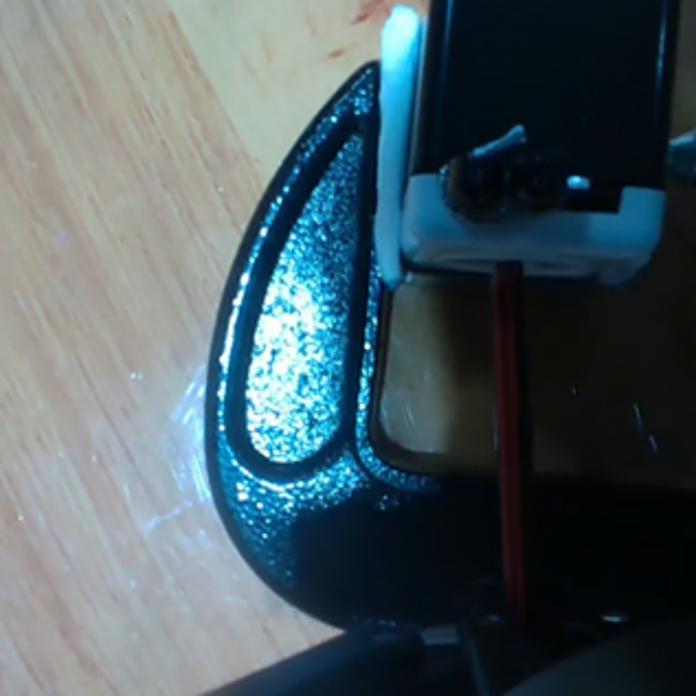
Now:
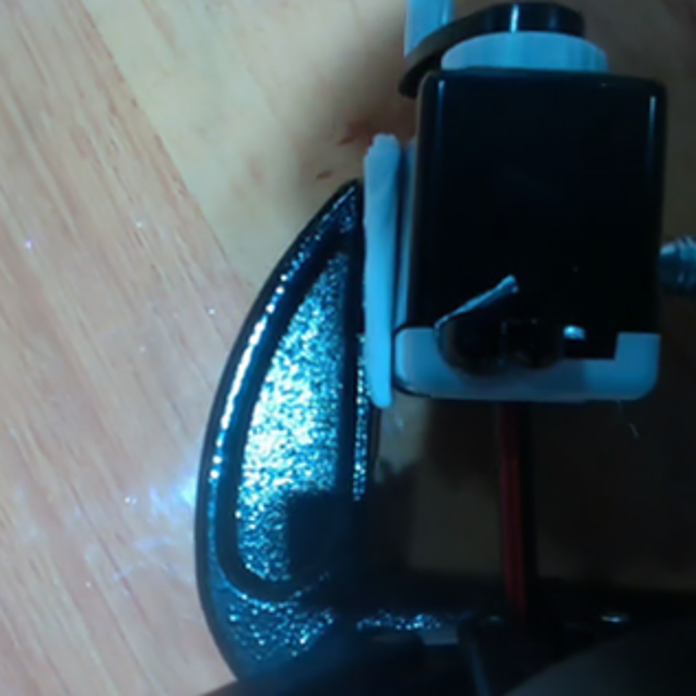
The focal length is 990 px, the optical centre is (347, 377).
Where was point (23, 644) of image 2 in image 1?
[26, 516]
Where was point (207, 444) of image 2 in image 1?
[219, 323]
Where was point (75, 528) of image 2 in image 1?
[81, 401]
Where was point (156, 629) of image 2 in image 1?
[160, 504]
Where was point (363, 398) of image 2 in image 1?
[374, 280]
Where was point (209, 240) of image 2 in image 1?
[221, 118]
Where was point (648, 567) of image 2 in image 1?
[654, 455]
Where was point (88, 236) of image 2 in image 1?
[101, 111]
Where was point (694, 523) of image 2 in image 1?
out of view
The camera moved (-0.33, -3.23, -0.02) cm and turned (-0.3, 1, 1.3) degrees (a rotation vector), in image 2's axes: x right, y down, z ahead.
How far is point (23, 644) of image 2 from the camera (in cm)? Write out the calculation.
In image 1: (26, 516)
Lens distortion: small
Without the rotation = (26, 516) rotated by (0.3, -1, -1.3) degrees = (10, 519)
Shift in y = 519 - 644 = -125 px
Pixels from centre = 519 - 377 = 142 px
Depth = (focal length * move down - pixels from centre * move ahead) / shift = (990 * (-3.23) - 142 * (-0.02)) / (-125) = (-3197.7 - (-2.84)) / (-125) = -3194.86 / (-125) = 25.6 cm
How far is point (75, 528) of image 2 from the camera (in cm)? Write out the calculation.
In image 1: (81, 401)
Lens distortion: small
Without the rotation = (81, 401) rotated by (0.3, -1, -1.3) degrees = (63, 402)
Shift in y = 402 - 528 = -126 px
Pixels from centre = 402 - 377 = 25 px
Depth = (focal length * move down - pixels from centre * move ahead) / shift = (990 * (-3.23) - 25 * (-0.02)) / (-126) = (-3197.7 - (-0.5)) / (-126) = -3197.2 / (-126) = 25.4 cm
